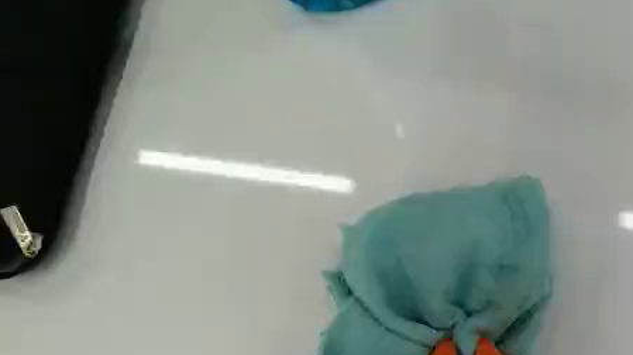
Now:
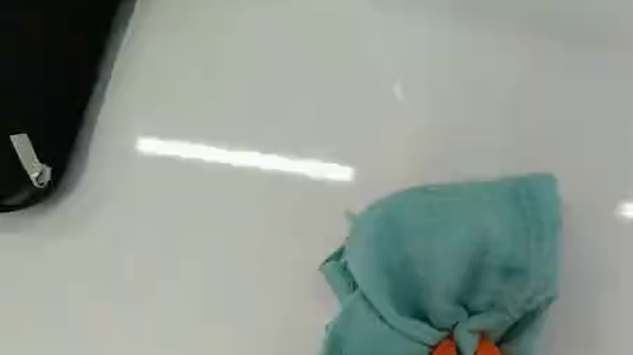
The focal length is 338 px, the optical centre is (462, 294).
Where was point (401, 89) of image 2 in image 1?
[394, 147]
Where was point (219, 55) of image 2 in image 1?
[213, 111]
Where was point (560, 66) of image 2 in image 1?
[554, 124]
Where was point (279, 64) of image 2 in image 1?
[273, 120]
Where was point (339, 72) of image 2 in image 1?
[333, 129]
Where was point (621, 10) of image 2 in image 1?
[616, 66]
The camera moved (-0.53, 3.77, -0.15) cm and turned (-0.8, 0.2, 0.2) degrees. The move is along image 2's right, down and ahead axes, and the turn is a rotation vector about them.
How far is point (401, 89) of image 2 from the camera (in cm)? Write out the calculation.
Same point in image 1: (394, 147)
Lens distortion: small
With the camera's turn undone = (394, 147) rotated by (0.8, -0.2, -0.2) degrees = (392, 141)
Shift in y = 141 - 89 = 52 px
Pixels from centre = 141 - 294 = -153 px
Depth = (focal length × move down - pixels from centre × move ahead) / shift = (338 × 3.77 - (-153) × (-0.15)) / 52 = (1274.26 - 22.95) / 52 = 1251.31 / 52 = 24.1 cm
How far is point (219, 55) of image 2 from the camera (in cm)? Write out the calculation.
Same point in image 1: (213, 111)
Lens distortion: small
With the camera's turn undone = (213, 111) rotated by (0.8, -0.2, -0.2) degrees = (209, 105)
Shift in y = 105 - 55 = 50 px
Pixels from centre = 105 - 294 = -189 px
Depth = (focal length × move down - pixels from centre × move ahead) / shift = (338 × 3.77 - (-189) × (-0.15)) / 50 = (1274.26 - 28.35) / 50 = 1245.91 / 50 = 24.9 cm
